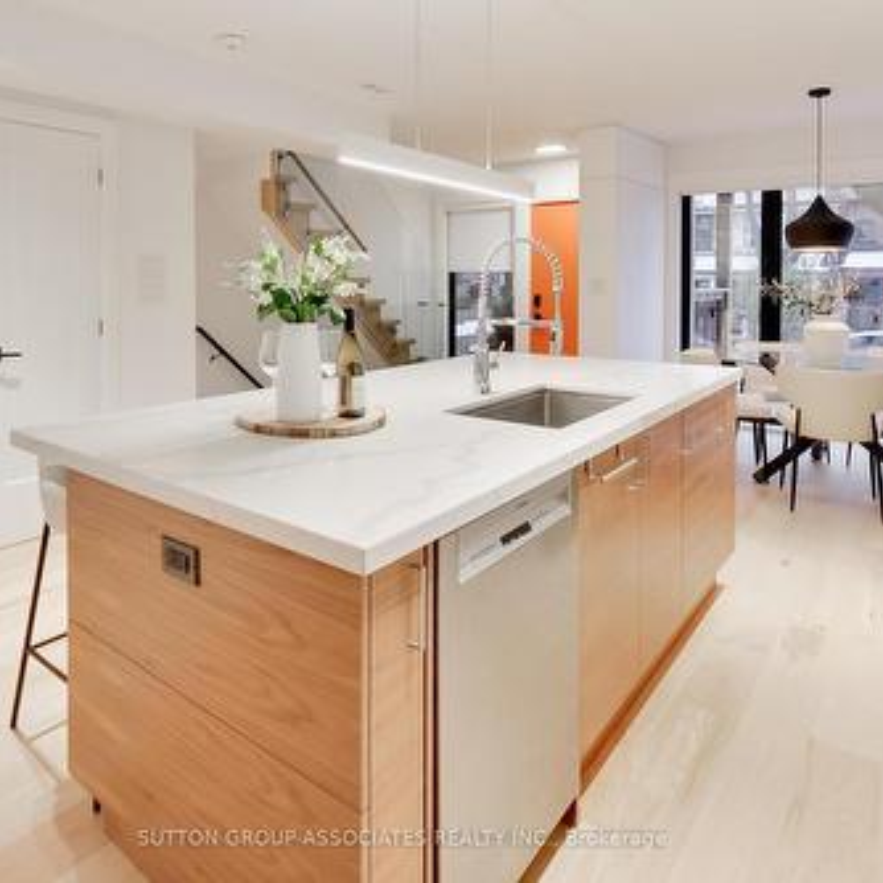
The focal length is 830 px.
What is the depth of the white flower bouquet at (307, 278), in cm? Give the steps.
Edges: (238, 278), (361, 279)
True span ≈ 29.0 cm
Apparent span = √((361 − 238)² + (279 − 278)²) = 123 px
Distance from the camera = focal length × true span / apparent span = 830 × 29.0 / 123 = 195.7 cm
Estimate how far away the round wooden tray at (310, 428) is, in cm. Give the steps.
Edges: (237, 427), (385, 422)
True span ≈ 34.7 cm
Apparent span = √((385 − 237)² + (427 − 422)²) = 148 px
Distance from the camera = focal length × true span / apparent span = 830 × 34.7 / 148 = 194.6 cm
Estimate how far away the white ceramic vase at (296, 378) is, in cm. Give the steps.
Edges: (296, 322), (300, 422)
True span ≈ 24.4 cm
Apparent span = √((300 − 296)² + (422 − 322)²) = 100 px
Distance from the camera = focal length × true span / apparent span = 830 × 24.4 / 100 = 202.5 cm
